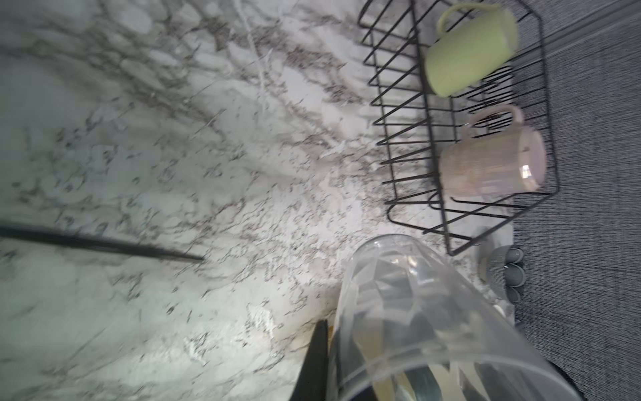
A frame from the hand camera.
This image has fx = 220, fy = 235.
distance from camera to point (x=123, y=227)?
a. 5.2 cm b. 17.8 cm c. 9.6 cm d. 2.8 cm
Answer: b
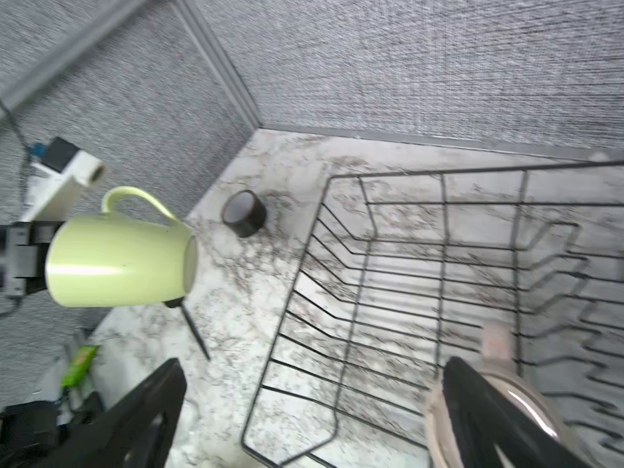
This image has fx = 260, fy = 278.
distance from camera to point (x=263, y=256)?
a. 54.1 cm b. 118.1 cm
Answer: a
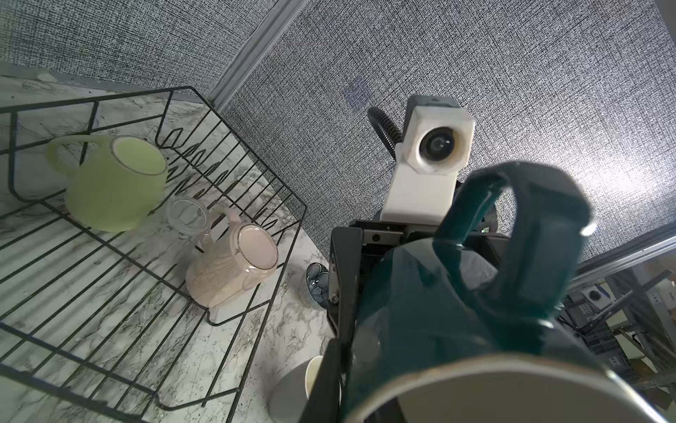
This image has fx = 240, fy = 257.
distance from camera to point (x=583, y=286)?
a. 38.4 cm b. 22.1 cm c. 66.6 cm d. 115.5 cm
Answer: c
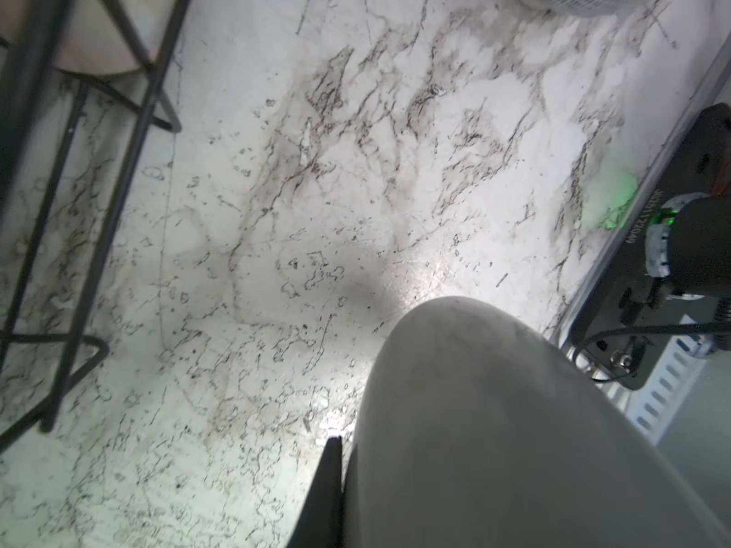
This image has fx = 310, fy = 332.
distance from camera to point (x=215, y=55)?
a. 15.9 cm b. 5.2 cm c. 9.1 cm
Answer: a
